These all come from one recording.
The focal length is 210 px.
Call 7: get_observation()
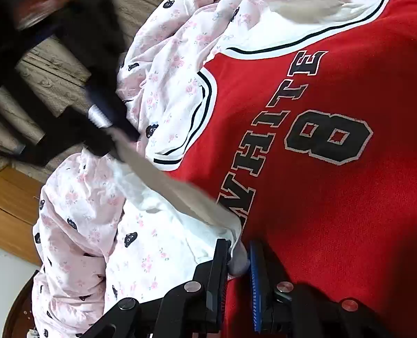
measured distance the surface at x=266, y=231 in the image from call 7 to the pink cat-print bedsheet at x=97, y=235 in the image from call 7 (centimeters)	35.1
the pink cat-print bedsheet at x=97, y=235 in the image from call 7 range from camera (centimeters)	34.6
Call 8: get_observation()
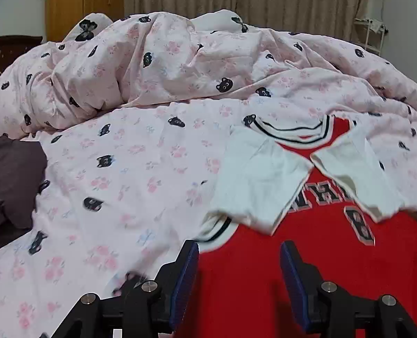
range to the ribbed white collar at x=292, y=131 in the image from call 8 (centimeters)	32.1
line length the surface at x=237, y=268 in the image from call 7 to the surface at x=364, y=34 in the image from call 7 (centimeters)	17.4
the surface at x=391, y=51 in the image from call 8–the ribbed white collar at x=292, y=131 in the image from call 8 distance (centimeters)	194.5
